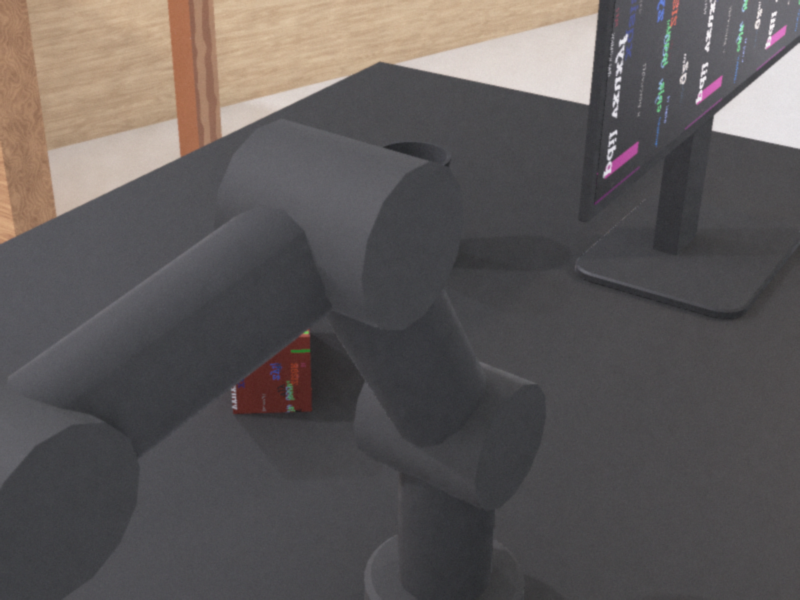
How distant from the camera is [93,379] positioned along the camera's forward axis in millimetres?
460

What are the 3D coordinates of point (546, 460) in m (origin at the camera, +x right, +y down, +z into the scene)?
(0.110, 0.120, 0.891)

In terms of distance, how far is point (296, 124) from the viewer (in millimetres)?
531

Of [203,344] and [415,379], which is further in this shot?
[415,379]

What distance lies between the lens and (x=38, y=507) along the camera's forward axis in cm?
43.7

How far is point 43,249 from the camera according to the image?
3.885 feet

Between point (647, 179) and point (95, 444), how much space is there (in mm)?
1009

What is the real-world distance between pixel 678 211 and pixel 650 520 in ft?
1.337

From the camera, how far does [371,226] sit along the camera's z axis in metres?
0.476

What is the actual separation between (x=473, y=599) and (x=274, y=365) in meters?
0.282

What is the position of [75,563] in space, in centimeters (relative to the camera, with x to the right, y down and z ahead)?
(-12.6, 10.3, 46.3)

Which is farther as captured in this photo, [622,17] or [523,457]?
[622,17]

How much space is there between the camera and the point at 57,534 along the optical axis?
45.0 cm

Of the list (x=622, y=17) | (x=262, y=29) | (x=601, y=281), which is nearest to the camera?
(x=622, y=17)

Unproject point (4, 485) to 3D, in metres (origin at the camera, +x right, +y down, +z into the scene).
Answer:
(-0.140, 0.066, 0.420)

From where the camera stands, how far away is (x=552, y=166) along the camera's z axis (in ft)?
4.554

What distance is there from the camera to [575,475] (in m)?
0.876

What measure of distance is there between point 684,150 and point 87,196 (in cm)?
253.9

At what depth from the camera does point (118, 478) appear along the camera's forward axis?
46.9cm

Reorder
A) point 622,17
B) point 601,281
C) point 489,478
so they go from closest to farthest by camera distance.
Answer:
point 489,478
point 622,17
point 601,281

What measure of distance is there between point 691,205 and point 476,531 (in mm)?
583

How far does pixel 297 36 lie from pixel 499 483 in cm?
362.9

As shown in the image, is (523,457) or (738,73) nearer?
(523,457)
